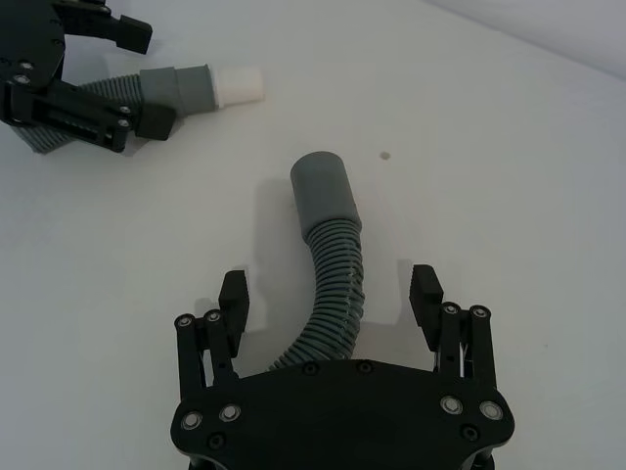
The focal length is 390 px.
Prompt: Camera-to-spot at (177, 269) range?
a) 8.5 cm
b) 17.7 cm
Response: b

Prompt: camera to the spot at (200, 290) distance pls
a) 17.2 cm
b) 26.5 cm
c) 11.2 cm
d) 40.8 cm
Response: a

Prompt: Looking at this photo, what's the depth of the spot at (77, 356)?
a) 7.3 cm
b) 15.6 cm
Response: b

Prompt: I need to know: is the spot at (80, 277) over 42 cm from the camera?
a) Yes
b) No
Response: b

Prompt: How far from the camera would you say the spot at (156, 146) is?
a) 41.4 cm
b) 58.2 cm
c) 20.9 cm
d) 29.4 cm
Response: c

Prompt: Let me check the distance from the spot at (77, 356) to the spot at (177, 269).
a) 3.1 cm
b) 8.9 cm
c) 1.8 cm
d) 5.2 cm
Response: d

